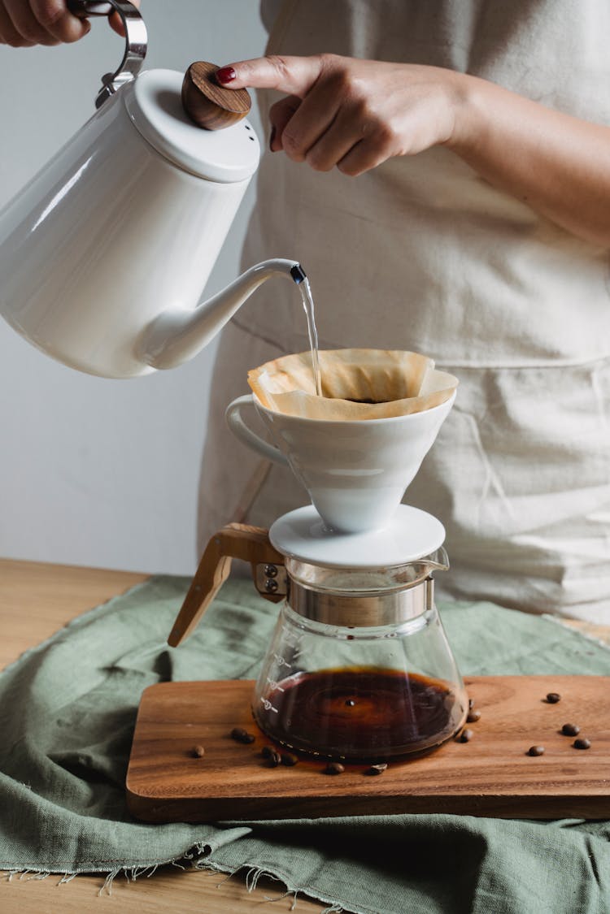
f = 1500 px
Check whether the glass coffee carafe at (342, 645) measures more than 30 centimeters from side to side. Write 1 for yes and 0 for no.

0

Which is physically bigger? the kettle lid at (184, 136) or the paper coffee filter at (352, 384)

the paper coffee filter

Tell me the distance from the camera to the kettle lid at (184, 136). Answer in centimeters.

79.9 centimeters

